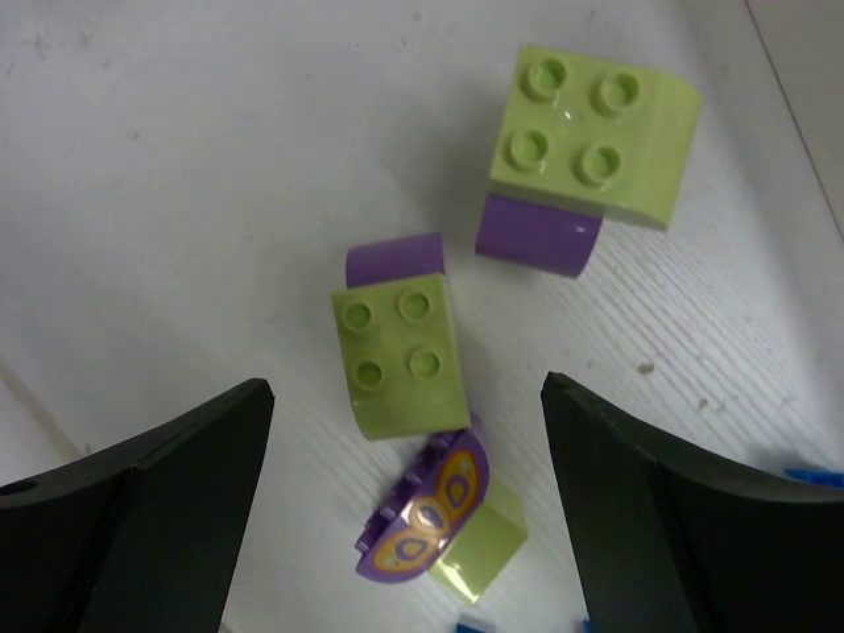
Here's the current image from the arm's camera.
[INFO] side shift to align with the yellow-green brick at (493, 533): 0.028 meters to the right
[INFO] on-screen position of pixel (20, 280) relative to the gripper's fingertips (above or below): above
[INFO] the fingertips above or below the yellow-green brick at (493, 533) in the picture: above
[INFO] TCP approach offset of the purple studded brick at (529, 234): 0.029 meters
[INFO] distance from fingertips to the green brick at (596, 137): 0.081 meters
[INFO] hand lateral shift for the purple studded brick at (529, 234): 0.034 meters to the right
